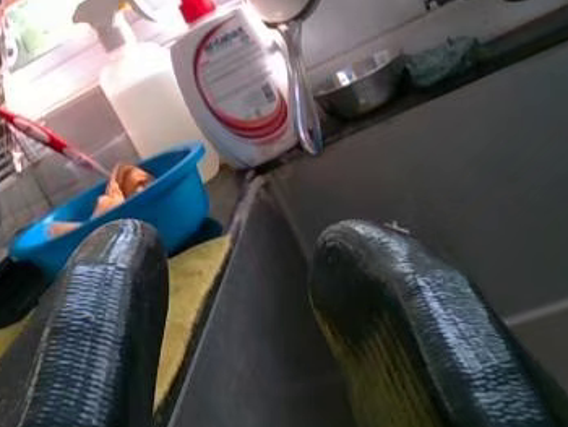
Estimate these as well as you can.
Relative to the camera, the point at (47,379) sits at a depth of 6.0 centimetres.
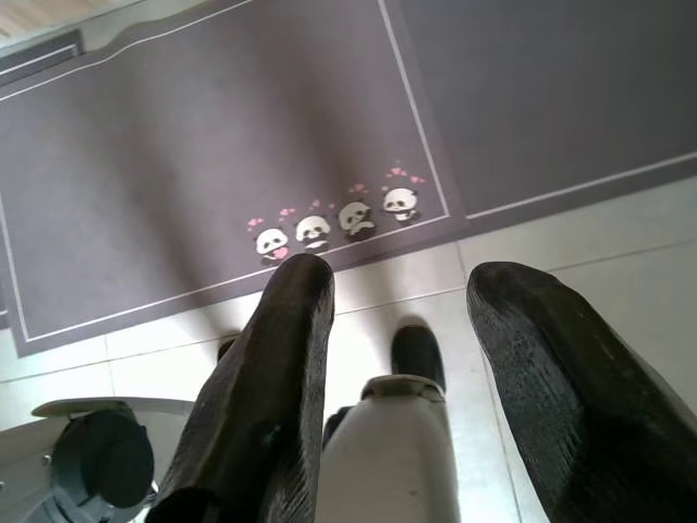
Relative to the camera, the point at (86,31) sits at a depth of 73.8 centimetres.
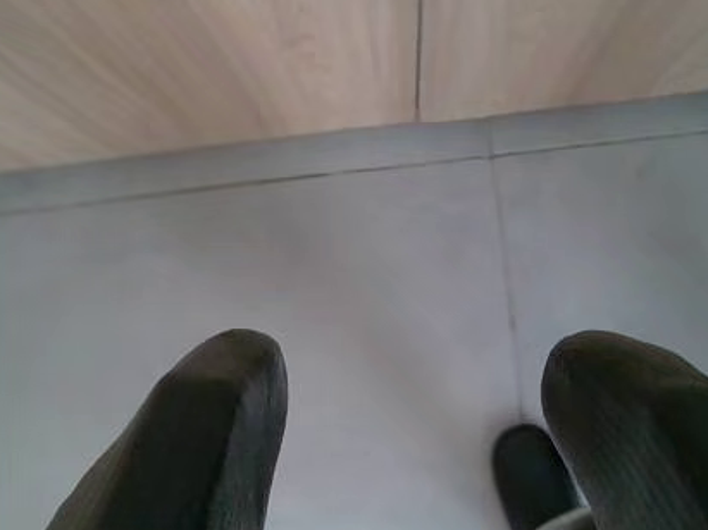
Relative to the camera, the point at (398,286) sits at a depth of 67.4 centimetres.
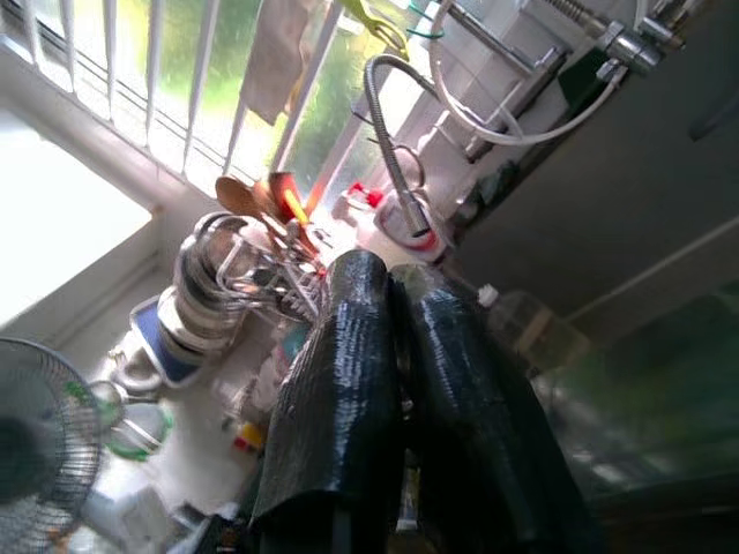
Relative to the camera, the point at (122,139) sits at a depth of 90.3 centimetres.
